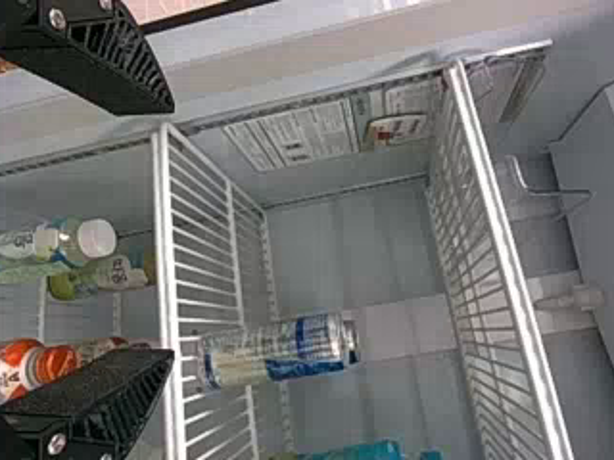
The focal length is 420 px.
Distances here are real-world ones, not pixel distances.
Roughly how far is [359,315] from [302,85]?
382mm

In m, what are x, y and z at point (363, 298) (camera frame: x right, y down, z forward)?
(0.092, 0.110, 0.673)

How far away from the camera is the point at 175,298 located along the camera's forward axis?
365mm

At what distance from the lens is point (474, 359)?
550mm

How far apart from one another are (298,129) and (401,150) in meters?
0.16

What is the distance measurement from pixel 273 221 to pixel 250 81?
0.36m

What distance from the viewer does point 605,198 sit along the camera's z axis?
0.50 metres

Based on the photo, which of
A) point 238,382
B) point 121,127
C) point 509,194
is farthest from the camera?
point 121,127

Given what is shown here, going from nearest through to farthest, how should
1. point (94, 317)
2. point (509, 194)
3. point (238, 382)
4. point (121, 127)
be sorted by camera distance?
point (509, 194)
point (238, 382)
point (121, 127)
point (94, 317)

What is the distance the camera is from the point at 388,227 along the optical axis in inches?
27.04

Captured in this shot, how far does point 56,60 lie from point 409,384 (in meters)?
0.62

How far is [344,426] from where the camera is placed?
631 mm

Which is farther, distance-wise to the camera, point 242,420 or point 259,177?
point 259,177

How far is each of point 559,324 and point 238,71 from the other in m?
0.55

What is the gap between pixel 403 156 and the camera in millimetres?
585

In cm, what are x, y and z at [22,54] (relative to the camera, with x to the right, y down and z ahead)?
(-8.0, -4.9, 12.0)

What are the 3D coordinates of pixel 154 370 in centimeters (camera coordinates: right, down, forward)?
(-5.8, 5.4, 16.1)

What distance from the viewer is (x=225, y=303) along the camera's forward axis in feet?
1.69

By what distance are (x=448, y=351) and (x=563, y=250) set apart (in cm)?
23.4

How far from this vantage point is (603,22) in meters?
0.36

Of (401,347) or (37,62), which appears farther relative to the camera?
(401,347)

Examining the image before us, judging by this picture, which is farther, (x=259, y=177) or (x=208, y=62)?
(x=259, y=177)

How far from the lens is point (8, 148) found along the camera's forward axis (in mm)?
440
